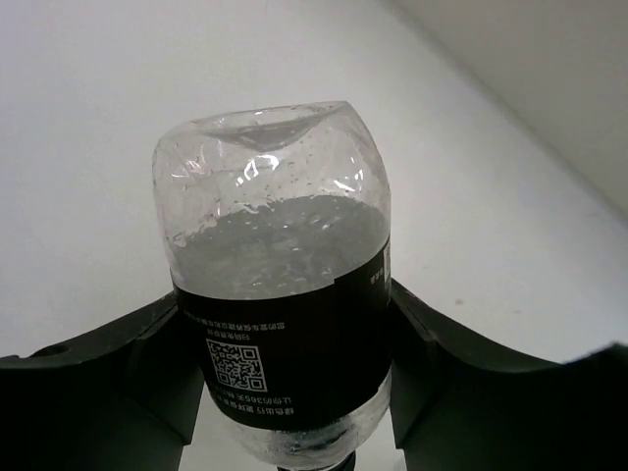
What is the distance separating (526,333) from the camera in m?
0.46

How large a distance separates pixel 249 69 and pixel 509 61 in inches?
11.52

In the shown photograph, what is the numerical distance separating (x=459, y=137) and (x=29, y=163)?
1.649 feet

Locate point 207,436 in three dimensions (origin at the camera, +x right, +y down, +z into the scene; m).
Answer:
(-0.114, 0.208, 0.407)

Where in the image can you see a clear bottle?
(276, 227)

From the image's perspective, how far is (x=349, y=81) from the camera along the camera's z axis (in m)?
0.47

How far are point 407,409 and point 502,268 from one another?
0.42m

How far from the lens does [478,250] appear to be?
469mm

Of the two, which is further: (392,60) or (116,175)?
(392,60)

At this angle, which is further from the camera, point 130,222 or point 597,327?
point 597,327

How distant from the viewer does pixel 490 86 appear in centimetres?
45.2

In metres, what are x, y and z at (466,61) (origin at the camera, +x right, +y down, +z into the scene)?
(0.178, -0.211, 0.446)

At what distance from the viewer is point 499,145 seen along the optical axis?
0.49 m

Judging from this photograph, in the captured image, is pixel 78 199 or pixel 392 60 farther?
pixel 392 60

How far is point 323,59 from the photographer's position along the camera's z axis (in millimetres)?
474

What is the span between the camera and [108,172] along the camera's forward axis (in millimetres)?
428

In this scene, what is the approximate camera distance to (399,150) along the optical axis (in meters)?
0.47

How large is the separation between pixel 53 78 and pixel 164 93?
0.12 metres
